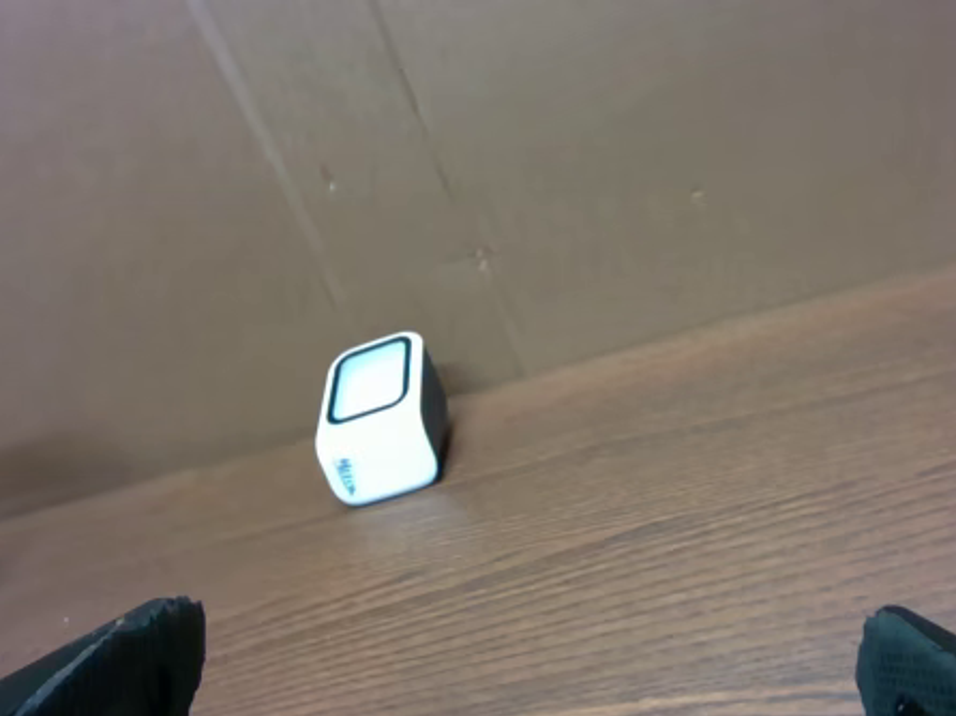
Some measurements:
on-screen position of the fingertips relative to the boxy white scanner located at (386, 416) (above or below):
Below
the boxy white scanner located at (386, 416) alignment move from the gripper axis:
Left 111 mm / down 170 mm
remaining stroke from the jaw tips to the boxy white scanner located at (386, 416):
395 mm
